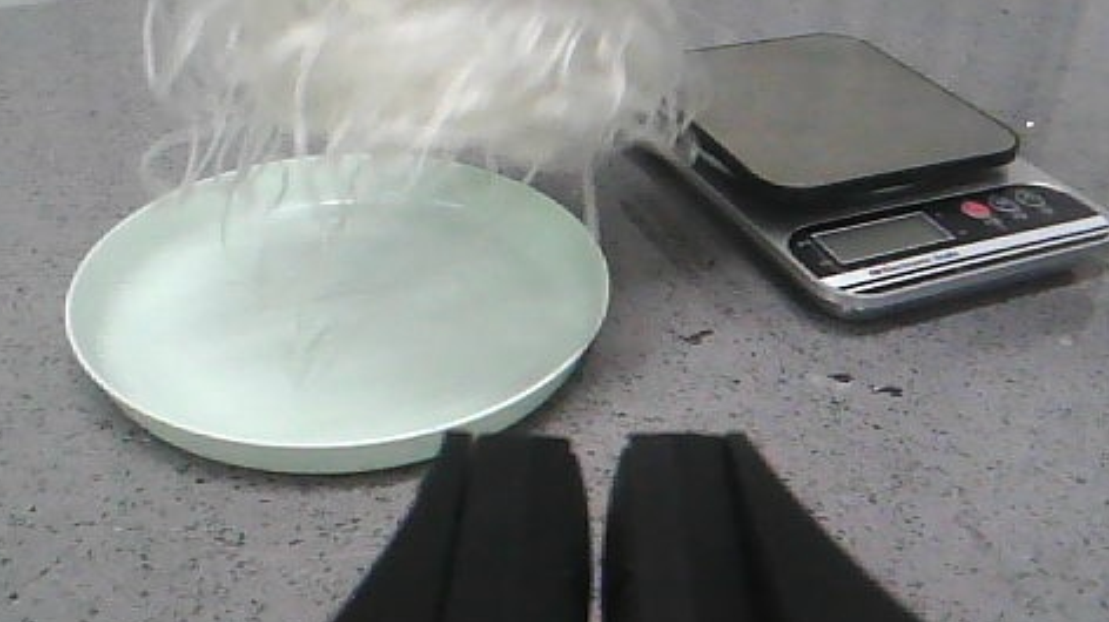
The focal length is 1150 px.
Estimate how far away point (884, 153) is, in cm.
48.0
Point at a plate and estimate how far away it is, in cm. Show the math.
Pixel: (311, 315)
Edge pixels: (66, 315), (602, 315)
Span in pixels = 602 − 66 = 536 px
Real span ≈ 17.6 cm
Depth = focal length × real span ÷ span in pixels = 1150 × 17.6 ÷ 536 = 37.8 cm
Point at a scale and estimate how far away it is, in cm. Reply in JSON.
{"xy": [886, 193], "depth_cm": 47.3}
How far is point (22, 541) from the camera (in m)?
0.321
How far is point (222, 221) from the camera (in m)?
0.454
